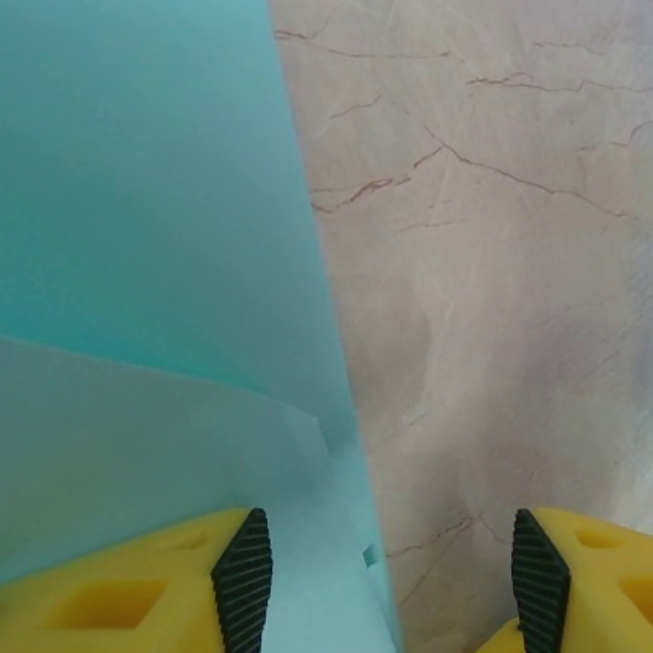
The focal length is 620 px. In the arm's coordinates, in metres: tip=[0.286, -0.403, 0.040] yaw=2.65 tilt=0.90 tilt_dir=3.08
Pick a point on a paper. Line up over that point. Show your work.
Paper: at (96, 225)
Going straight down, the gripper lands at: (305, 503)
Offset right in the picture: about -0.032 m
Offset up in the picture: about 0.047 m
Picture right, in the arm's axes = (cos(yaw), sin(yaw)) = (cos(2.65), sin(2.65)) = (-0.882, 0.472)
Picture up, in the arm's axes = (-sin(yaw), cos(yaw)) = (-0.472, -0.882)
Move = offset right * picture right + offset up * picture up = -0.032 * (-0.882, 0.472) + 0.047 * (-0.472, -0.882) = (0.006, -0.057) m
New position = tip + move = (0.286, -0.403) + (0.006, -0.057) = (0.292, -0.460) m
Length of the move = sqrt(0.006^2 + (-0.057)^2) = 0.057 m
Lined up before moving (within 0.02 m)? 0.057 >= 0.02, so no
